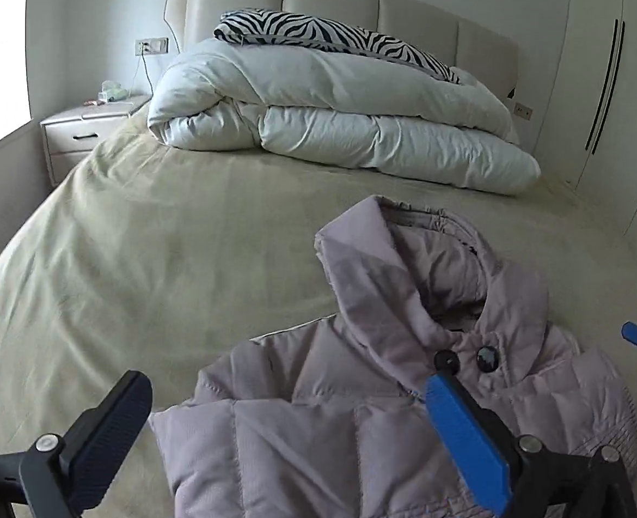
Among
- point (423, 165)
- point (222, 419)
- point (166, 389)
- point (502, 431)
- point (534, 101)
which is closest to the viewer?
point (502, 431)

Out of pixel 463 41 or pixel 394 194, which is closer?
pixel 394 194

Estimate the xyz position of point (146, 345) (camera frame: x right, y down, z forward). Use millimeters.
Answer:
(-145, 73, 250)

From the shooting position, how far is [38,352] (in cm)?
20.7

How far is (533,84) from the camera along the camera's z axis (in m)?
1.605

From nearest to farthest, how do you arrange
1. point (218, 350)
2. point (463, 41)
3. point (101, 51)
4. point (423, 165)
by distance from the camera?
point (218, 350) < point (423, 165) < point (101, 51) < point (463, 41)

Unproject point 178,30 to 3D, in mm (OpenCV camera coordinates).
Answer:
(-582, -1020, 1123)

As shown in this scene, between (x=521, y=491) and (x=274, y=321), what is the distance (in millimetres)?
283

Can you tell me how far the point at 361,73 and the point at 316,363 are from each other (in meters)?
0.598

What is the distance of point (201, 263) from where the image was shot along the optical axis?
1.176 feet

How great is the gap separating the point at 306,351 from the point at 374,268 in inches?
3.78

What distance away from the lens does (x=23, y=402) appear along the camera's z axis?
0.553ft

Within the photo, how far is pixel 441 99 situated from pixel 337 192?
35.5cm

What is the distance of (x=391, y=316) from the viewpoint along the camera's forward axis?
0.902 feet

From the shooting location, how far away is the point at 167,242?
37.5cm

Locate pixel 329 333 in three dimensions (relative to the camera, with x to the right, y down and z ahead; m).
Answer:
(0.009, 0.061, 0.273)

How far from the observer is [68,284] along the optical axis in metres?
0.274

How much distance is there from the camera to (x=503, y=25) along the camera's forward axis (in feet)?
4.463

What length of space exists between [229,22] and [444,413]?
74.1cm

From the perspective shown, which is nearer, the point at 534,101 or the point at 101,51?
the point at 101,51

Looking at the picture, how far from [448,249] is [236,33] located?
0.575m

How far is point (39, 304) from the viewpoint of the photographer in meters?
0.245

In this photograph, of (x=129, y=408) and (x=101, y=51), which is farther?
(x=101, y=51)
